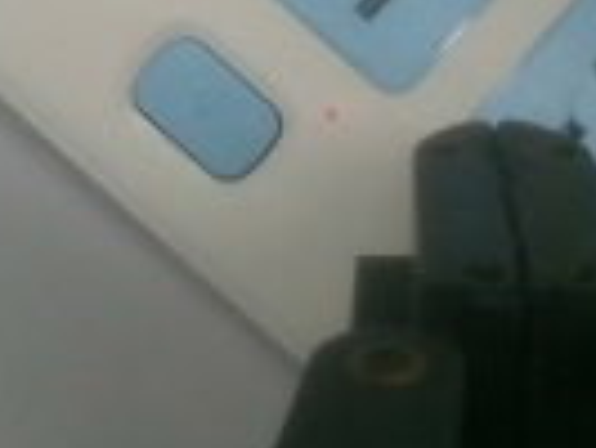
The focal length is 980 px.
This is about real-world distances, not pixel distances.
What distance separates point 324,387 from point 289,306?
0.049 metres

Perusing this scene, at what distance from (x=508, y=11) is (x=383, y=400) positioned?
0.217 ft

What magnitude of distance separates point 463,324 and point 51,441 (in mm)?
91

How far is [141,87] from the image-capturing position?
120 mm

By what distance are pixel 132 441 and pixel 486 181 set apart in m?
0.082

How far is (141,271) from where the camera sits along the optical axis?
15.0 cm

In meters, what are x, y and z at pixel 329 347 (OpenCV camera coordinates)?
(0.003, 0.009, 0.075)

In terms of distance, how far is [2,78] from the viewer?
0.121 metres

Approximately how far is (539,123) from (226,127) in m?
0.039

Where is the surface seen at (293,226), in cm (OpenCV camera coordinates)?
(0.0, 0.0, 12.0)

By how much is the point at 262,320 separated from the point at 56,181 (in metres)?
0.047

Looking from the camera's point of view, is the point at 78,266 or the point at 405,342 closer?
the point at 405,342

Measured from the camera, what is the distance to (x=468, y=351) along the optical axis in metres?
0.078

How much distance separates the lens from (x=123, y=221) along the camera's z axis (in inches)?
5.90

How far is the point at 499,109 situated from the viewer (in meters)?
0.118

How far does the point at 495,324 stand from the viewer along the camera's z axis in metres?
0.077

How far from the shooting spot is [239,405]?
5.90 inches

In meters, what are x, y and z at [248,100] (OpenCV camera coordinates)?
(-0.006, -0.015, 0.120)

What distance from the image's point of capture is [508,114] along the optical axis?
0.118 metres
